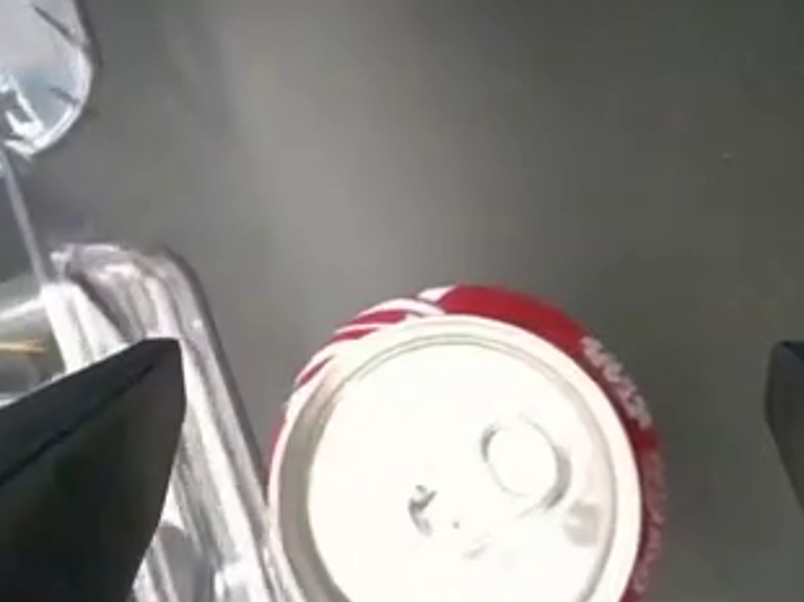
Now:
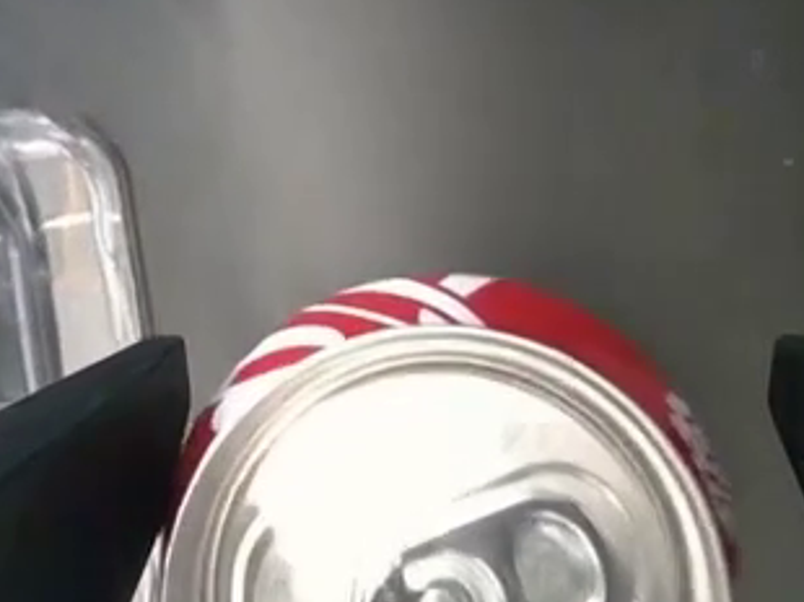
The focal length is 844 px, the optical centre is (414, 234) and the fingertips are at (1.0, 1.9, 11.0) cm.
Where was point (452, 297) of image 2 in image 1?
[425, 302]
